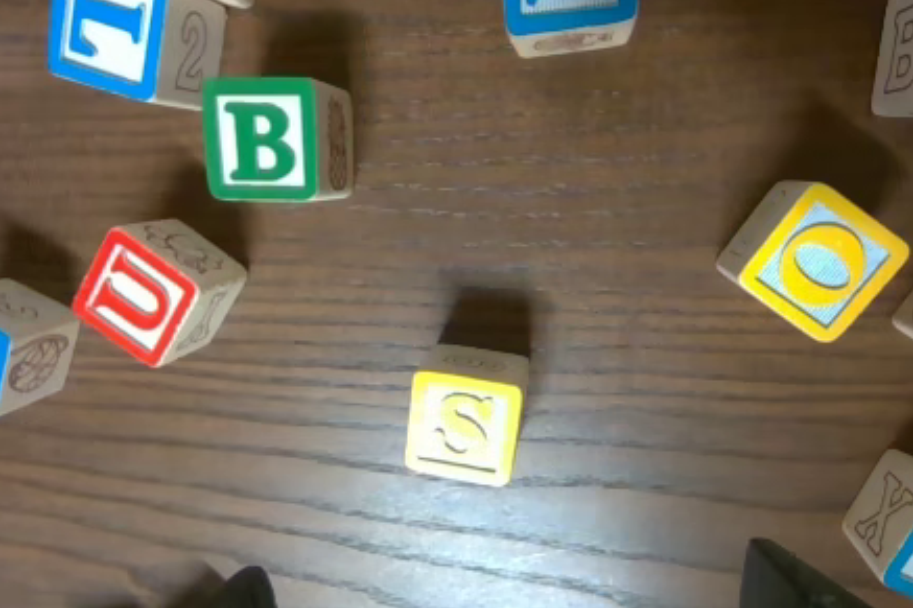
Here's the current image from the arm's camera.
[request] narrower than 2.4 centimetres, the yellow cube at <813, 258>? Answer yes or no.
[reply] no
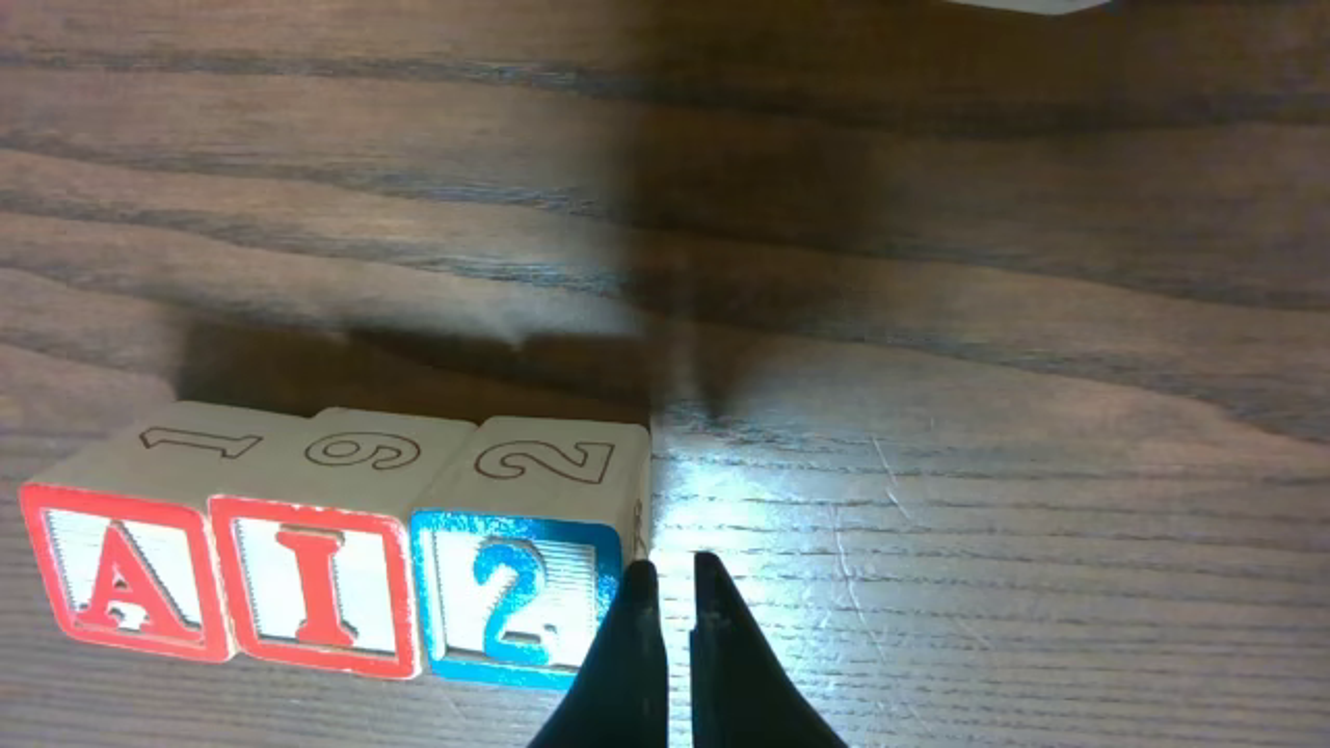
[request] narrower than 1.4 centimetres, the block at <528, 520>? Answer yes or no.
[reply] no
